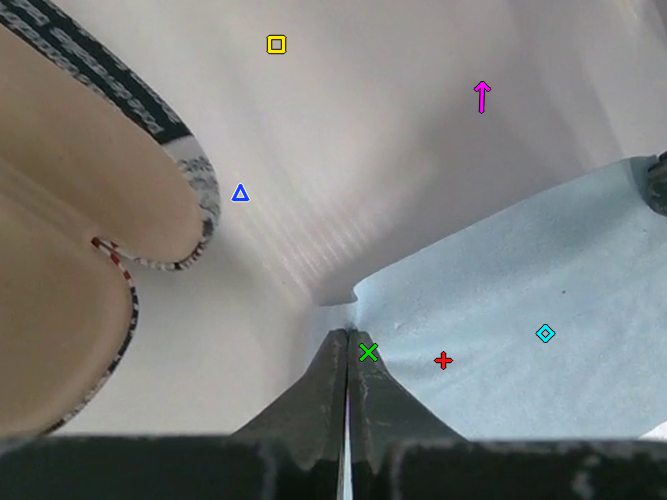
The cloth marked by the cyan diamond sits 0.168 meters from the camera.
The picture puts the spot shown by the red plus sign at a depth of 0.165 meters.
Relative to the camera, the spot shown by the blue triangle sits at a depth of 0.158 meters.
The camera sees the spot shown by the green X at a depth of 0.127 meters.
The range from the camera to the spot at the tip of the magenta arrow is 0.156 meters.
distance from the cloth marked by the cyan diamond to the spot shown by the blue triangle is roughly 0.105 meters
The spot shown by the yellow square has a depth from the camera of 0.152 meters.
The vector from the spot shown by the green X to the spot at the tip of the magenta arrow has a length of 0.086 meters.
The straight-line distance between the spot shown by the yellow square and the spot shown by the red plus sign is 0.105 meters.
